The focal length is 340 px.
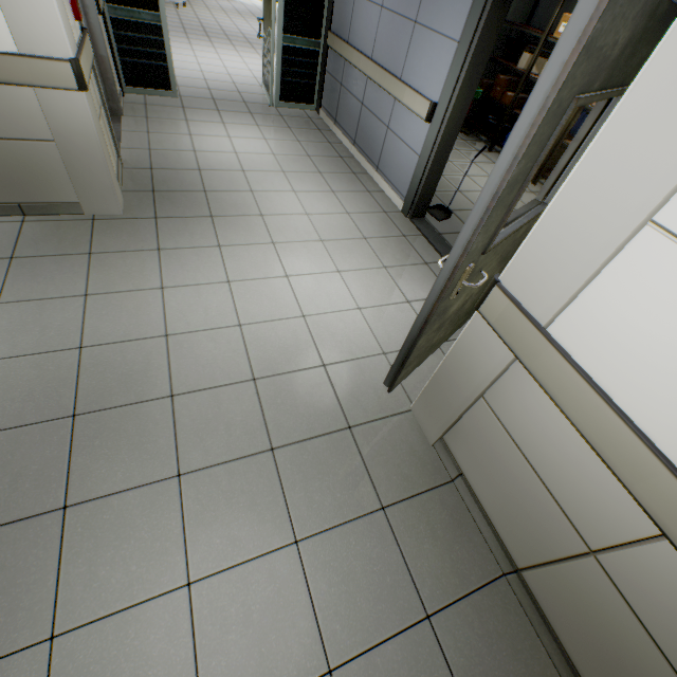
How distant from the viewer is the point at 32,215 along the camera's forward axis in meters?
2.91

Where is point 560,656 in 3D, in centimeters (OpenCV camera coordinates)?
(100, 144, 153)

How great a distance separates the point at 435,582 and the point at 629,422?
1.22 m

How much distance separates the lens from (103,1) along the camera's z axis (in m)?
4.18

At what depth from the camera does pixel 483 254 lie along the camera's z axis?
169 cm

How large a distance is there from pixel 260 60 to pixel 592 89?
8771 millimetres

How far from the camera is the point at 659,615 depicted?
1.15 metres

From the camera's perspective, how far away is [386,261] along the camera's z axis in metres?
3.44

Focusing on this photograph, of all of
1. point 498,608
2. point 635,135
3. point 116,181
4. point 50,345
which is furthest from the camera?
point 116,181

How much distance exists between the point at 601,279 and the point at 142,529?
219 centimetres

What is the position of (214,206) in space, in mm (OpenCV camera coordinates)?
(-1290, -1367, 3514)

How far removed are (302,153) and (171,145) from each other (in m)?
1.67

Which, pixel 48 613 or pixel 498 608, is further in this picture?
pixel 498 608

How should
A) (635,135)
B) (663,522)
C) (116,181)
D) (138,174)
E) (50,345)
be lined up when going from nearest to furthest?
1. (635,135)
2. (663,522)
3. (50,345)
4. (116,181)
5. (138,174)

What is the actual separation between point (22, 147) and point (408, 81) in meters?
3.65

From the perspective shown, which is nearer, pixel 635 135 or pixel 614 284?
pixel 635 135

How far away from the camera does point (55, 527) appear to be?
1563 mm

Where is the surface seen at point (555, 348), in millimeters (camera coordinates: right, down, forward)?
(823, 38, 1282)

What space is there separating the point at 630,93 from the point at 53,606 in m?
2.74

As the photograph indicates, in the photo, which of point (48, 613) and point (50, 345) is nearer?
point (48, 613)

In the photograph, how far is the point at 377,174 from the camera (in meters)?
4.57

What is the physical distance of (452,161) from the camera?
18.7 ft

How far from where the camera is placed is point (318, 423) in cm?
214
